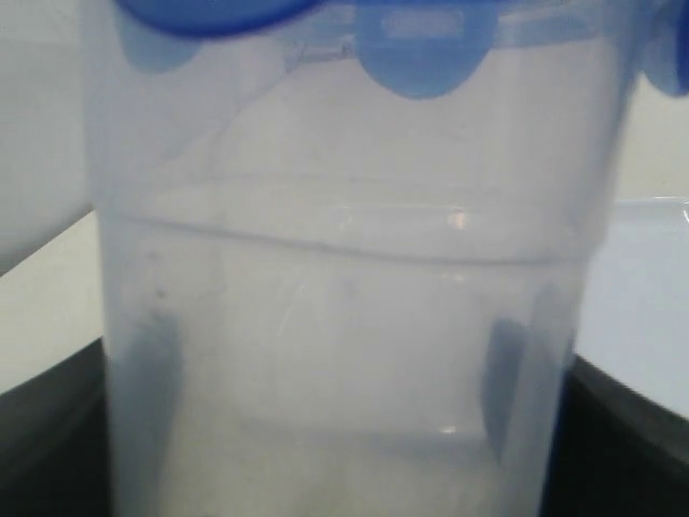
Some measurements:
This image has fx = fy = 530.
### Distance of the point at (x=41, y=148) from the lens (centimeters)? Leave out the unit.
46

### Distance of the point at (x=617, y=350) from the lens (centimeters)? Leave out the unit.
24

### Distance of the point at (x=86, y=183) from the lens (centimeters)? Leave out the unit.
50

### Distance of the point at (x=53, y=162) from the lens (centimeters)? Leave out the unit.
47

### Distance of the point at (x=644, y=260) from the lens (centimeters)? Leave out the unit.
29

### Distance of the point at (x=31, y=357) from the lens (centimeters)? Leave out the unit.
32

